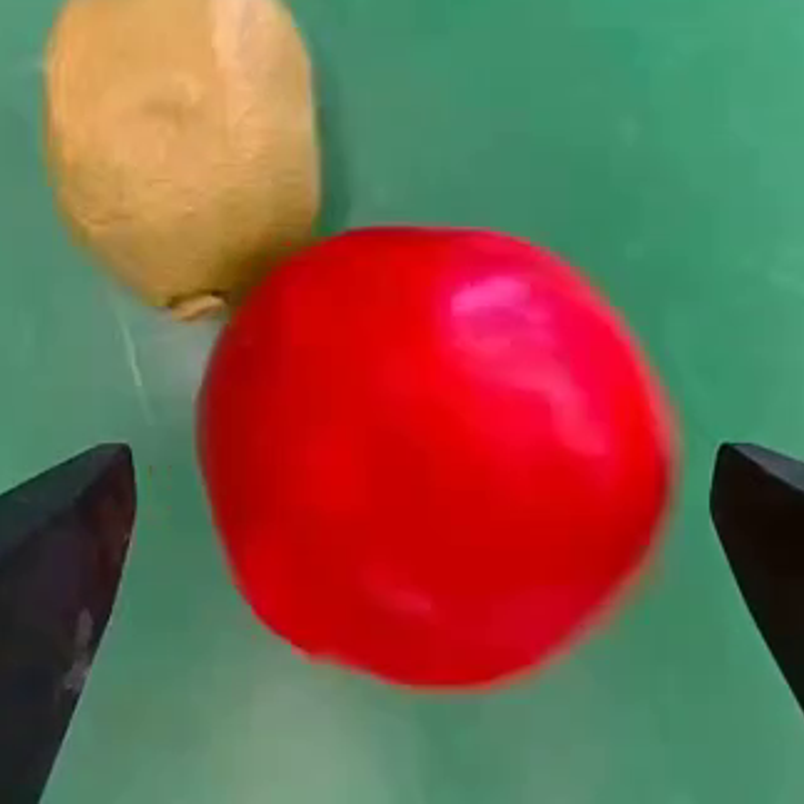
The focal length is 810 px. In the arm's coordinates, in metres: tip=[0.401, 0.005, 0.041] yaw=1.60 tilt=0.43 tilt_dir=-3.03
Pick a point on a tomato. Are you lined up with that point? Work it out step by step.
Tomato: at (431, 456)
Spot straight below the gripper: (448, 493)
Error right in the picture: about -0.003 m
Error up in the picture: about 0.005 m
Picture right, in the arm's axes = (cos(yaw), sin(yaw)) = (cos(1.60), sin(1.60)) = (-0.029, 1.000)
Picture up, in the arm's axes = (-sin(yaw), cos(yaw)) = (-1.000, -0.029)
Move = error right * picture right + error up * picture up = -0.003 * (-0.029, 1.000) + 0.005 * (-1.000, -0.029) = (-0.005, -0.003) m
Goal = tip + move = (0.401, 0.005) + (-0.005, -0.003) = (0.396, 0.002) m
Length of the move = sqrt((-0.005)^2 + (-0.003)^2) = 0.006 m
Lined up (within 0.02 m)? 0.006 < 0.02, so yes
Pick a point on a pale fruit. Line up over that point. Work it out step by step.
Pale fruit: at (185, 125)
Spot straight below the gripper: (448, 493)
Error right in the picture: about -0.038 m
Error up in the picture: about 0.053 m
Picture right, in the arm's axes = (cos(yaw), sin(yaw)) = (cos(1.60), sin(1.60)) = (-0.029, 1.000)
Picture up, in the arm's axes = (-sin(yaw), cos(yaw)) = (-1.000, -0.029)
Move = error right * picture right + error up * picture up = -0.038 * (-0.029, 1.000) + 0.053 * (-1.000, -0.029) = (-0.052, -0.040) m
Goal = tip + move = (0.401, 0.005) + (-0.052, -0.040) = (0.349, -0.035) m
Length of the move = sqrt((-0.052)^2 + (-0.040)^2) = 0.066 m
Already lined up (within 0.02 m)? 0.066 >= 0.02, so no
